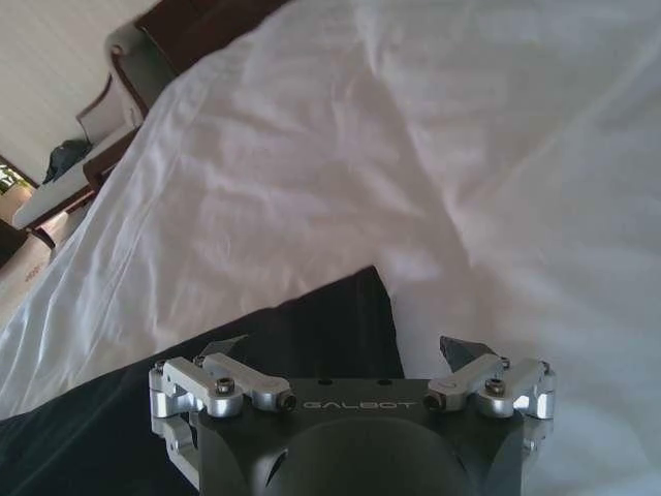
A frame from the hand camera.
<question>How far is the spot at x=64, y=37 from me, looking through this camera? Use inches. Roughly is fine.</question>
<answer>123 inches</answer>
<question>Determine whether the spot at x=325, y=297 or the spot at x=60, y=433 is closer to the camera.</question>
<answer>the spot at x=325, y=297</answer>
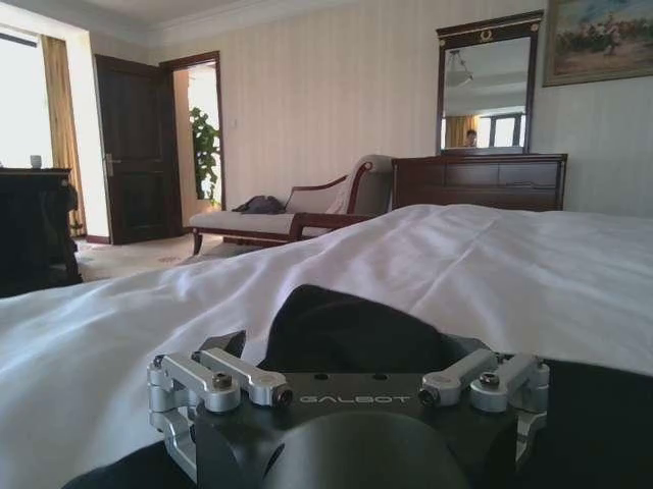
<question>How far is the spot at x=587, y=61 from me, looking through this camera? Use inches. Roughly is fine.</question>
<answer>109 inches</answer>
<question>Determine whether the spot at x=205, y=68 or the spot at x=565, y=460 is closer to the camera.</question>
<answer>the spot at x=565, y=460</answer>
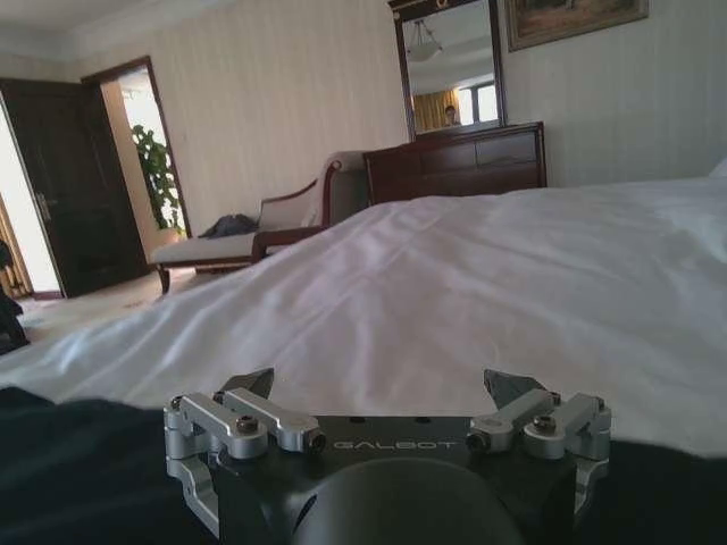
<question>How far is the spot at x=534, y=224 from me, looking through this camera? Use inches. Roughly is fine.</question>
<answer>30 inches</answer>
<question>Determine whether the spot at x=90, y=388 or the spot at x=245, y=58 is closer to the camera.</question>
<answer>the spot at x=90, y=388</answer>
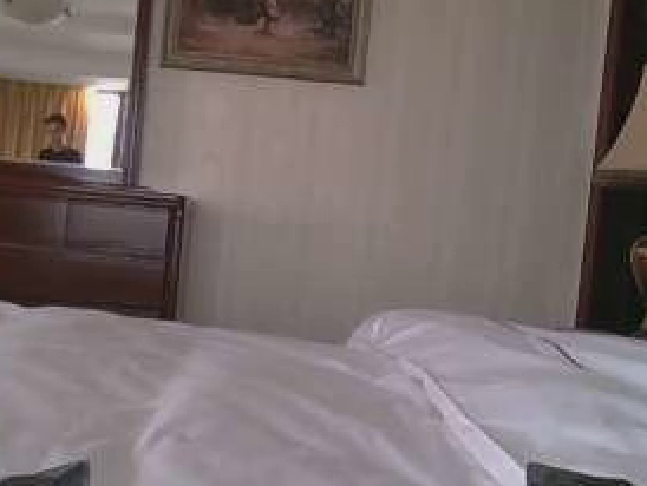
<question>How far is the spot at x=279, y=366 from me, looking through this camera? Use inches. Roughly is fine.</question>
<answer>48 inches</answer>
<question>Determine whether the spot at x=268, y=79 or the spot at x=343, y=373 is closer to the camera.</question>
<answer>the spot at x=343, y=373</answer>
